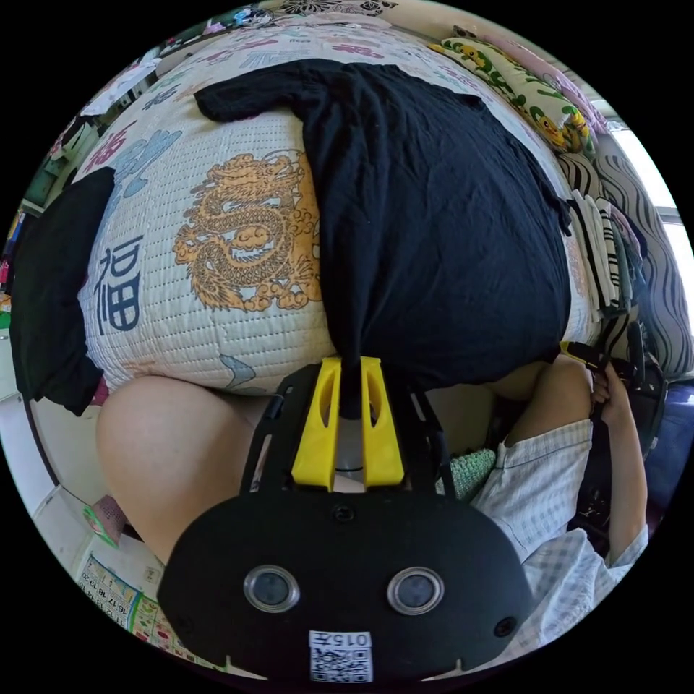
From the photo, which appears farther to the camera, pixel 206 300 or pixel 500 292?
pixel 500 292

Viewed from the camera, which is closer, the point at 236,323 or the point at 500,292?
the point at 236,323

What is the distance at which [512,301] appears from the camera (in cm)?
22.6

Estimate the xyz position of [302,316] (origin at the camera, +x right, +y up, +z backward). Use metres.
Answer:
(-0.040, 0.033, -0.171)

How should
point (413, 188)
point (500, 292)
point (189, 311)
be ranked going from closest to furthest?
1. point (189, 311)
2. point (413, 188)
3. point (500, 292)

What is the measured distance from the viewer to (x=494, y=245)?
20.8cm

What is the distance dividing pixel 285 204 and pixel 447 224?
0.573ft

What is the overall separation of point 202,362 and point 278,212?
0.512ft

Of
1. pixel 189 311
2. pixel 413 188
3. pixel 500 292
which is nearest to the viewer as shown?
pixel 189 311

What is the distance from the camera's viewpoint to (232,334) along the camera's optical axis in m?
0.158

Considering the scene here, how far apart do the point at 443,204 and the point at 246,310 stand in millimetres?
243

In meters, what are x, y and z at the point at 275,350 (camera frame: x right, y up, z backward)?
(-0.066, 0.004, -0.176)

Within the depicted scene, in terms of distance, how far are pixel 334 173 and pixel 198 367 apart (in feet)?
0.733

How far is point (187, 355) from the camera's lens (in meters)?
0.153

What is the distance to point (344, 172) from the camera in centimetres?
14.2

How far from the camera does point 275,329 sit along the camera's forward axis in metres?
0.168

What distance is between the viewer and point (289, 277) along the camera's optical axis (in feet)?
0.525

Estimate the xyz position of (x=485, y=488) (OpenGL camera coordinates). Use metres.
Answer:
(0.223, -0.218, -0.244)

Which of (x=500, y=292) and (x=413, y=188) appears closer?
(x=413, y=188)

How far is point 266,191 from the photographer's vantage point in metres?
0.147

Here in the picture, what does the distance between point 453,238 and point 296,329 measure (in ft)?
0.656

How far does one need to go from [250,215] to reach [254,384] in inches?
6.53

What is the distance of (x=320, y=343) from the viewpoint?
18.6cm
